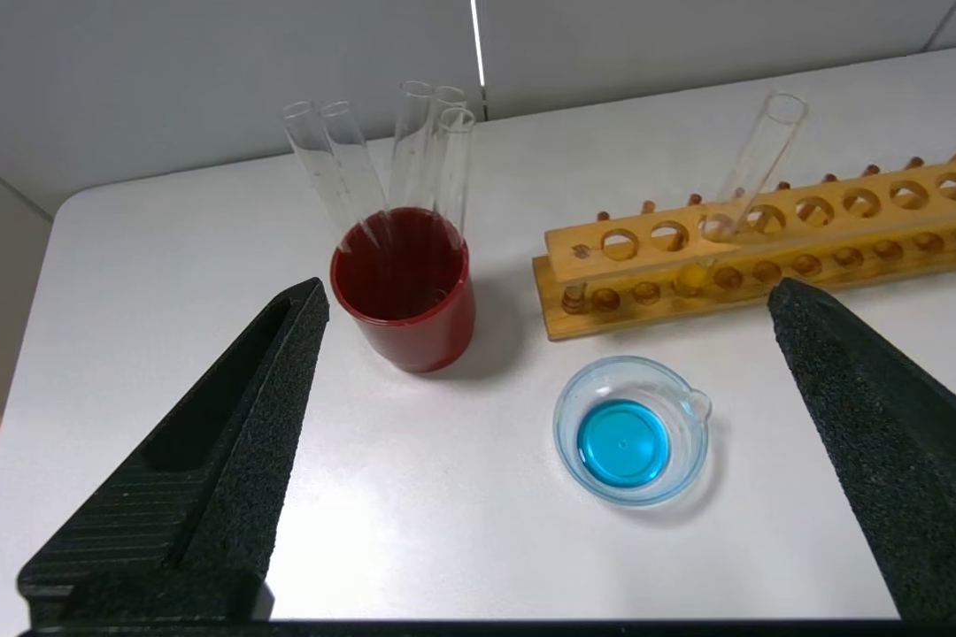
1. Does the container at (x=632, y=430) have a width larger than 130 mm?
nope
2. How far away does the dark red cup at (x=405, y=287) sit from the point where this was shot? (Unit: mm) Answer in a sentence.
The estimated depth of the dark red cup at (x=405, y=287) from the camera is 396 mm.
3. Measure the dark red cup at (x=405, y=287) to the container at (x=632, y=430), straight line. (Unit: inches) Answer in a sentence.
Going straight from the dark red cup at (x=405, y=287) to the container at (x=632, y=430) covers 7.1 in.
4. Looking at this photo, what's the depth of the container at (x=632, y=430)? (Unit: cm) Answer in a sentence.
The range from the camera to the container at (x=632, y=430) is 37.2 cm.
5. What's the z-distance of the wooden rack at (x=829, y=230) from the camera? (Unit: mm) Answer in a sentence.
From the lens, the wooden rack at (x=829, y=230) is about 332 mm away.
